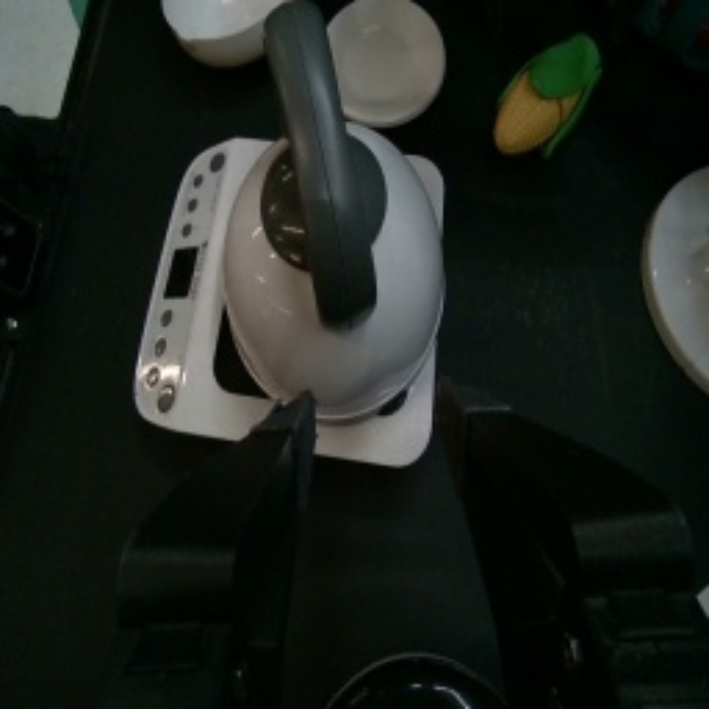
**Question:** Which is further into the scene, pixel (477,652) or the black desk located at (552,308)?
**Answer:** the black desk located at (552,308)

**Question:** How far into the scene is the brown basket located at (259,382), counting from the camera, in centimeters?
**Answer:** not in the image

